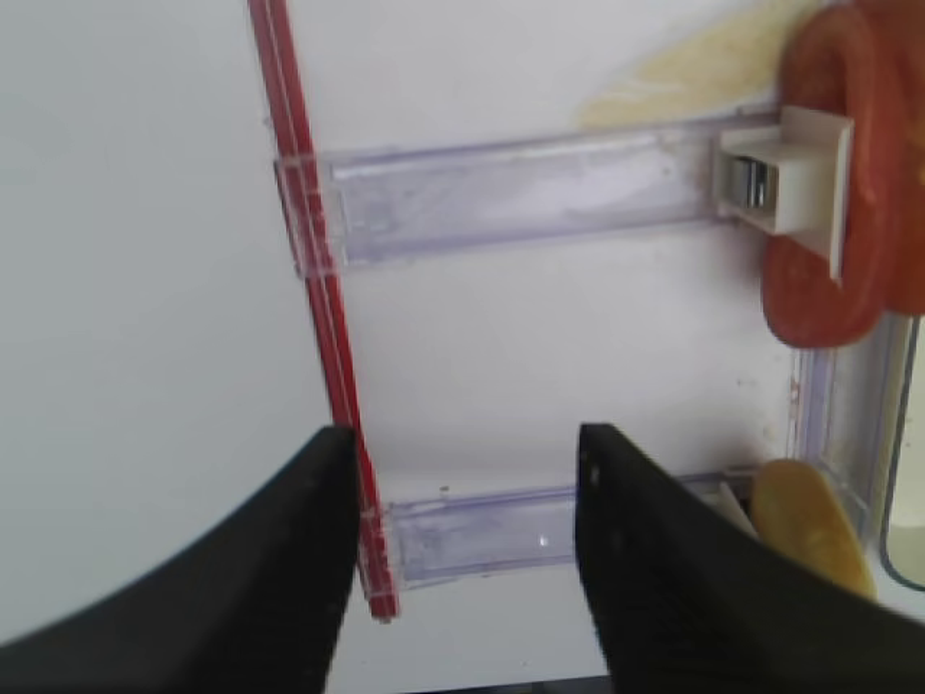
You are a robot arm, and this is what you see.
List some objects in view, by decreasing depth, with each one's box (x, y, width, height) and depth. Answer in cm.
- clear plastic strip: [389, 470, 361, 117]; 27.7 cm
- red plastic strip: [249, 0, 150, 620]; 22.4 cm
- clear plastic strip: [301, 114, 475, 161]; 22.4 cm
- orange-brown toy food: [750, 460, 124, 139]; 21.0 cm
- white plastic bracket: [713, 107, 141, 175]; 18.1 cm

